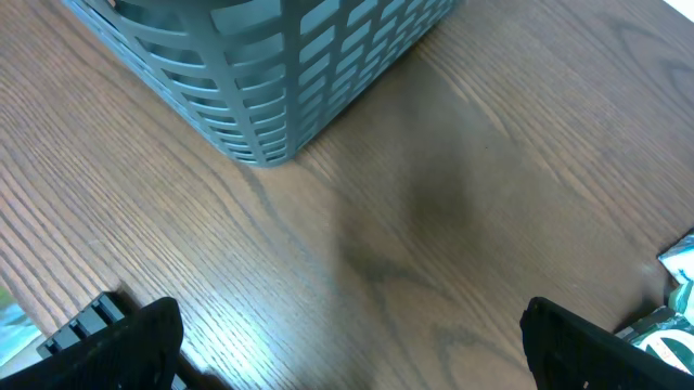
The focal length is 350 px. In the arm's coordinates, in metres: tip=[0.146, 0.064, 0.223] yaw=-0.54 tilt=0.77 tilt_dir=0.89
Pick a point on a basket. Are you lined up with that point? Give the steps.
Basket: pixel (256, 65)
Spot straight below the gripper: (313, 310)
Offset right in the image ≈ -0.038 m
Offset up in the image ≈ 0.106 m
Image right, in the arm's axes = (cos(yaw), sin(yaw)) = (cos(-0.54), sin(-0.54)) = (0.858, -0.514)
Image up, in the arm's axes = (-sin(yaw), cos(yaw)) = (0.514, 0.858)
Move = offset right × image right + offset up × image up = -0.038 × (0.858, -0.514) + 0.106 × (0.514, 0.858) = (0.022, 0.110) m
New position = tip + move = (0.146, 0.064) + (0.022, 0.110) = (0.168, 0.174) m
Length of the move = √(0.022² + 0.110²) = 0.112 m
Lined up (within 0.02 m)? 0.112 ≥ 0.02, so no
